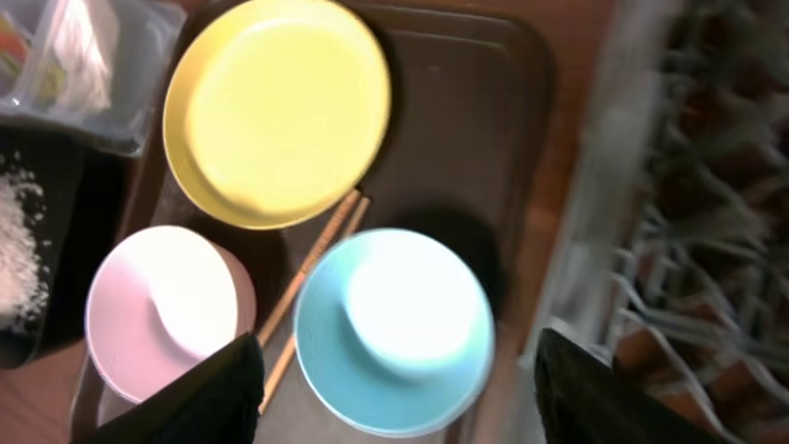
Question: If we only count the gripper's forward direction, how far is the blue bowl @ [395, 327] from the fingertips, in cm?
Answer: 15 cm in the pointing direction.

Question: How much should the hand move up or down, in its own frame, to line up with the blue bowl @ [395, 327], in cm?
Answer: The gripper should go 11 cm down.

